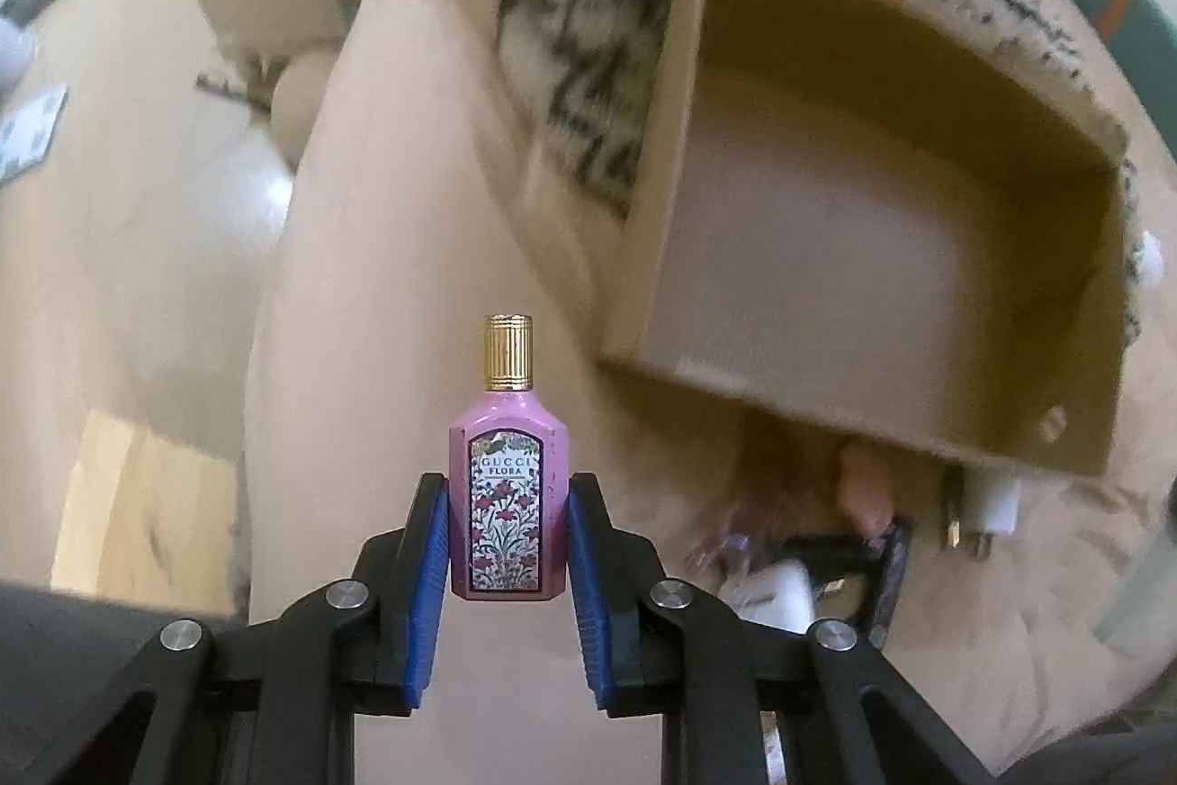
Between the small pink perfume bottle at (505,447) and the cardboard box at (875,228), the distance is 28.8 cm.
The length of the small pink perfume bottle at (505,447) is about 6.0 cm.
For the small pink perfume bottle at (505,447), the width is 2.4 cm.
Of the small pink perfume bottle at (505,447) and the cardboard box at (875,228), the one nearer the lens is the small pink perfume bottle.
